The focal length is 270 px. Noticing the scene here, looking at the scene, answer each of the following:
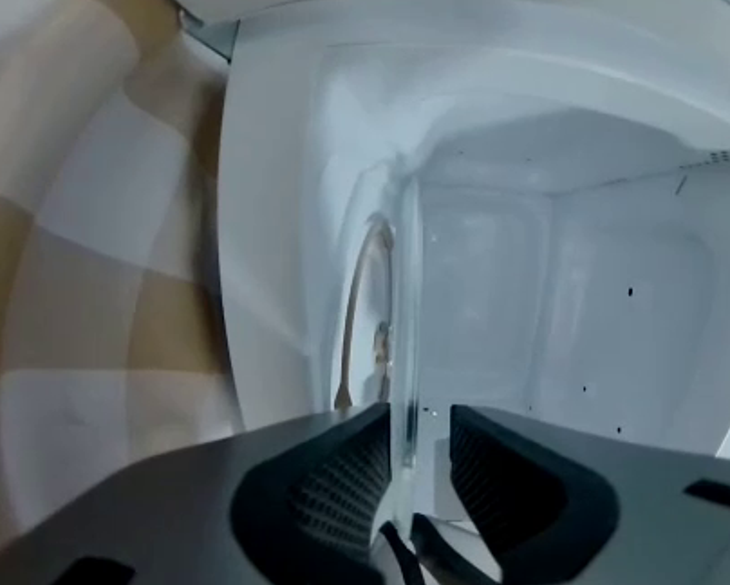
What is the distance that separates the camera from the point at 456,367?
33.3 cm

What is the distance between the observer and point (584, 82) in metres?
0.048

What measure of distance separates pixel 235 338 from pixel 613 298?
255 millimetres

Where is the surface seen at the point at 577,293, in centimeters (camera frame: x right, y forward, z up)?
(21.1, 22.2, -0.3)

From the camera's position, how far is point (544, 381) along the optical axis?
0.894 ft

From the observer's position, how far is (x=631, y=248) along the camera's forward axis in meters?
0.138

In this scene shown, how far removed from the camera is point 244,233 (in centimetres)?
7.6

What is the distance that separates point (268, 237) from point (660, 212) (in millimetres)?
206

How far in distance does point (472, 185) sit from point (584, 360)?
22.0 cm

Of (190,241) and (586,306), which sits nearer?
(190,241)

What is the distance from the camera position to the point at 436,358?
339 millimetres

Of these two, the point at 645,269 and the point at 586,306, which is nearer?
the point at 645,269

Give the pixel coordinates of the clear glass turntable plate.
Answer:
[407,362]

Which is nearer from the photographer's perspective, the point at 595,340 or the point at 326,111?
the point at 326,111

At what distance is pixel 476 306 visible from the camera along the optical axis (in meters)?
0.315

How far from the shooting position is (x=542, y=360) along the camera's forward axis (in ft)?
0.919

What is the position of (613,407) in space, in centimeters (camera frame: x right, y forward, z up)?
(19.1, 15.2, -9.6)

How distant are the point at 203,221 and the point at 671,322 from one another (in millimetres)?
241
